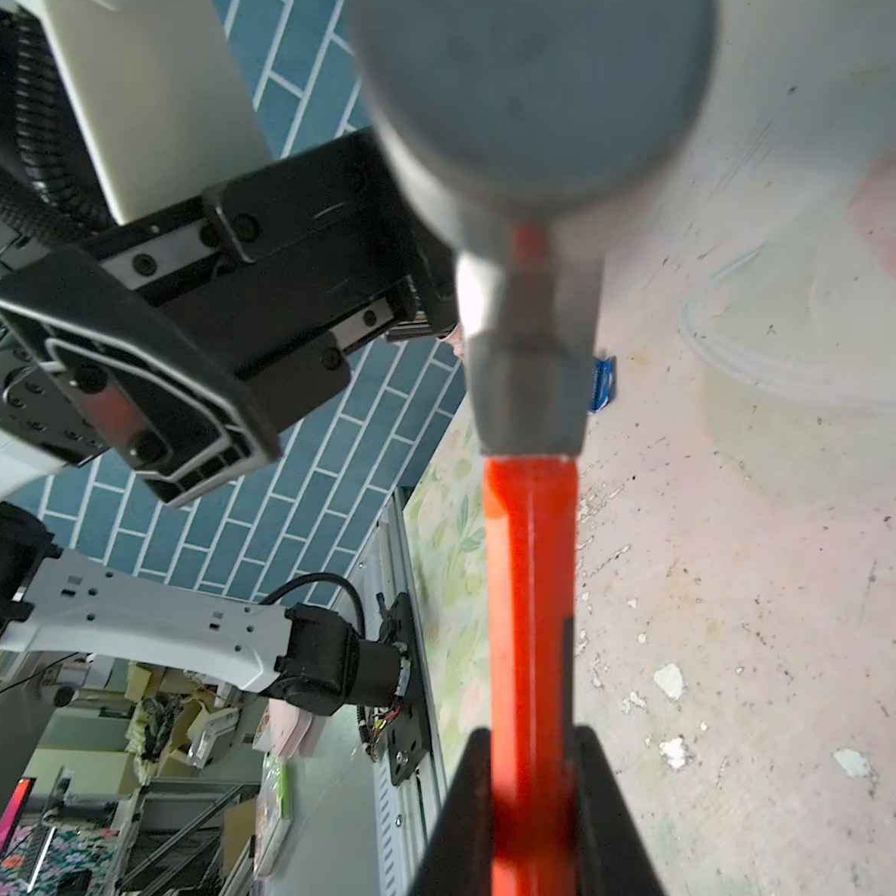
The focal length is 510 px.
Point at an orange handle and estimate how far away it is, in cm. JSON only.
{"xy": [525, 856], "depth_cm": 6.7}
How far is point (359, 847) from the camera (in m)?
0.549
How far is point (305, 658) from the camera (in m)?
0.489
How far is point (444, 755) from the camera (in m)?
0.474
